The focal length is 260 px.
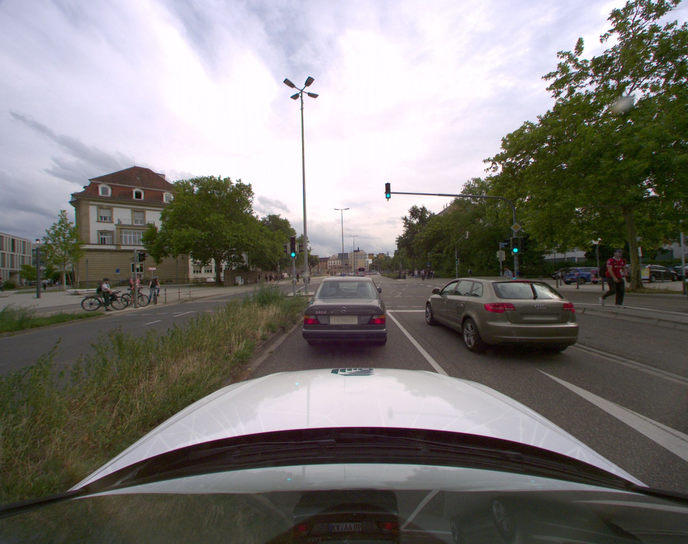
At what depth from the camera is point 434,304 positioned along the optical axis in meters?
7.23

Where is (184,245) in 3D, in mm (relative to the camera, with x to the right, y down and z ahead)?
(-20595, -3089, 32297)

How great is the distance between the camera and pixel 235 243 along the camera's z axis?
36.9 m

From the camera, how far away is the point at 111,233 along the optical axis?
44.4 metres

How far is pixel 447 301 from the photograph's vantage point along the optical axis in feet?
20.4

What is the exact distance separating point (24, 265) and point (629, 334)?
3723 inches

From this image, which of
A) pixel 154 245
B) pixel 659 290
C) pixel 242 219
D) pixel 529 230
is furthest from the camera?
pixel 242 219

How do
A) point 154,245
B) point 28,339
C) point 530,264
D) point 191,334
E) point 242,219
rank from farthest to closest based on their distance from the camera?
1. point 242,219
2. point 530,264
3. point 154,245
4. point 28,339
5. point 191,334

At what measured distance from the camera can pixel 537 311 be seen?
14.2ft

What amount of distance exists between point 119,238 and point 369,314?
54512mm

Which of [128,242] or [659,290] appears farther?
[128,242]

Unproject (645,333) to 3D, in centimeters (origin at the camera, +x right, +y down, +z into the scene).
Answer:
(665, 139, 576)

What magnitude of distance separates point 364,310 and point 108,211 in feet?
193

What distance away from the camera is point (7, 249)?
61.8 m

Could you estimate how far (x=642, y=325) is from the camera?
6.51m

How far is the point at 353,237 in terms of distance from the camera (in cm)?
7684

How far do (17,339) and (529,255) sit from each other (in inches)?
1798

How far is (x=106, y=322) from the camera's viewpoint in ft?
32.4

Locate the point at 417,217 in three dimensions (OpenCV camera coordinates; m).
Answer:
(19.22, -14.62, 72.03)

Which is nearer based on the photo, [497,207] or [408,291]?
[497,207]

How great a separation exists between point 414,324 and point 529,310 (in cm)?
338

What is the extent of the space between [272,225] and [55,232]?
39679 mm

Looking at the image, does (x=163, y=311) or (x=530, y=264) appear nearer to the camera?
(x=163, y=311)
